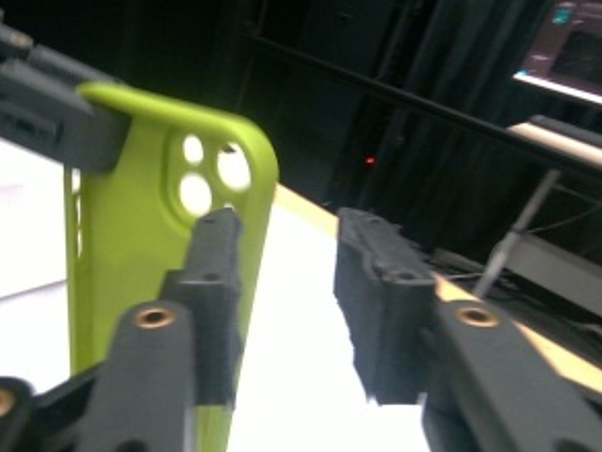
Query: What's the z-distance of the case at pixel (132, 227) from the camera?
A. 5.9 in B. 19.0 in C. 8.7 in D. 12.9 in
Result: A
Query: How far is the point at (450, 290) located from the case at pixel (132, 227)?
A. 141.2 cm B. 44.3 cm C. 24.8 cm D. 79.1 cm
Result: B
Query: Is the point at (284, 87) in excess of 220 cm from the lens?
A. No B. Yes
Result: A
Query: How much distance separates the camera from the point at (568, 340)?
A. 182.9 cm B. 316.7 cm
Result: A
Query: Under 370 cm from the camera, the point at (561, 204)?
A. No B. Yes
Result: B
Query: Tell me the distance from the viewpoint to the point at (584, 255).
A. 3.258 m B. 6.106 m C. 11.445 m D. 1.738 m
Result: D
